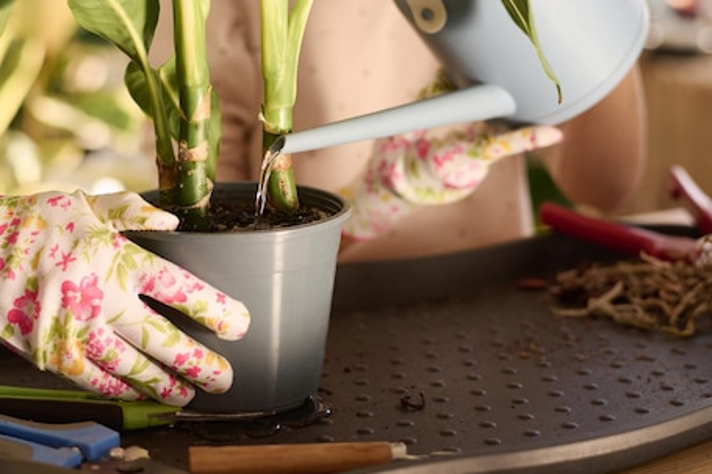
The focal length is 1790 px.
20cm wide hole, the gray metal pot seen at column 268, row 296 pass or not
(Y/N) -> Y
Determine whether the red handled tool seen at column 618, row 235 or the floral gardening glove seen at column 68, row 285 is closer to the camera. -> the floral gardening glove
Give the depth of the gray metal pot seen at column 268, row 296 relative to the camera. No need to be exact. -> 104cm
